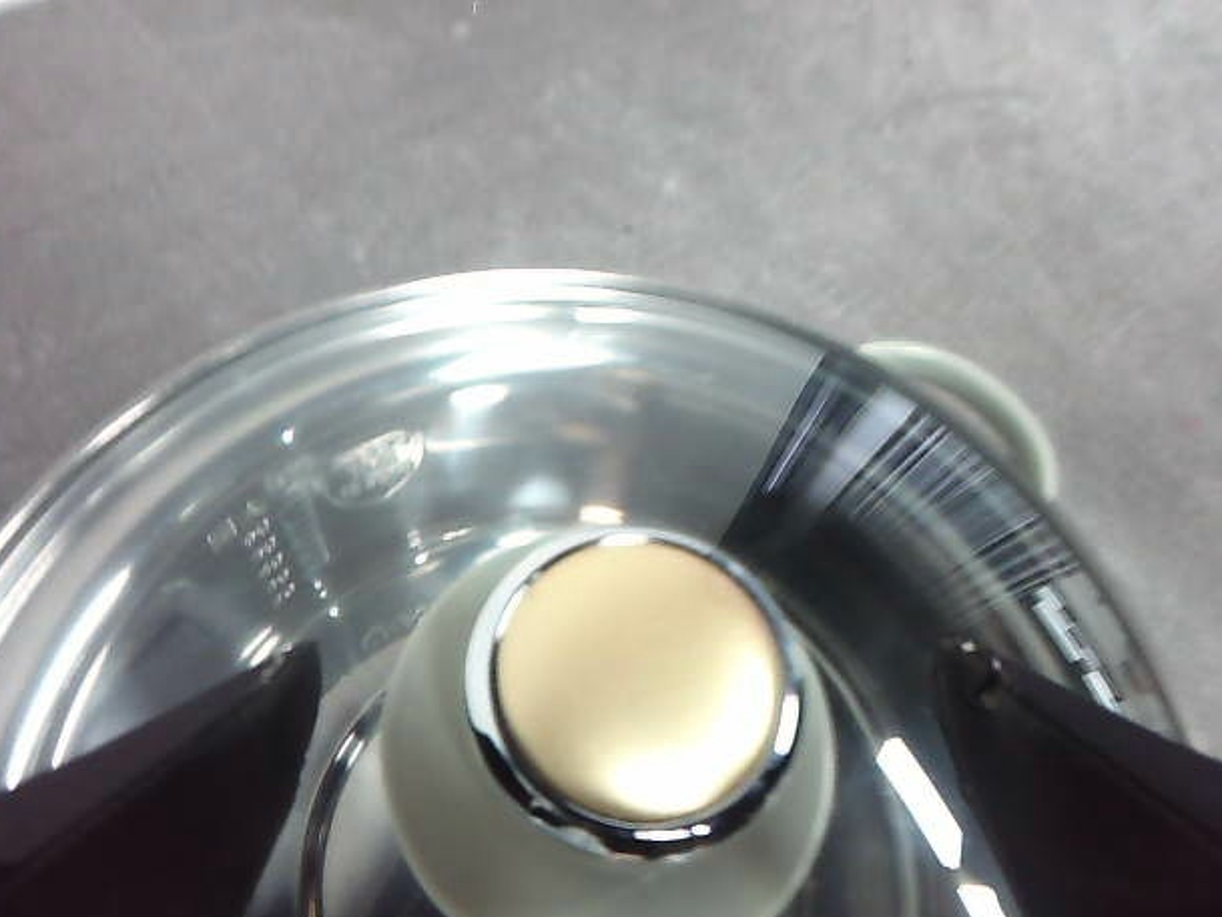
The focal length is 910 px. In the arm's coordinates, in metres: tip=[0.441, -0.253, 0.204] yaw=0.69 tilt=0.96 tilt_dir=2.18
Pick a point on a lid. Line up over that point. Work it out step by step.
Lid: pixel (306, 492)
Where the gripper would land: (629, 666)
Offset right in the image ~ -0.069 m
Offset up in the image ~ 0.064 m
Image right, in the arm's axes = (cos(yaw), sin(yaw)) = (cos(0.69), sin(0.69)) = (0.771, 0.637)
Image up, in the arm's axes = (-sin(yaw), cos(yaw)) = (-0.637, 0.771)
Move = offset right * image right + offset up * image up = -0.069 * (0.771, 0.637) + 0.064 * (-0.637, 0.771) = (-0.094, 0.005) m
New position = tip + move = (0.441, -0.253) + (-0.094, 0.005) = (0.347, -0.248) m
Distance to move = sqrt((-0.094)**2 + 0.005**2) = 0.094 m
Lined up already (within 0.02 m)? 0.094 >= 0.02, so no
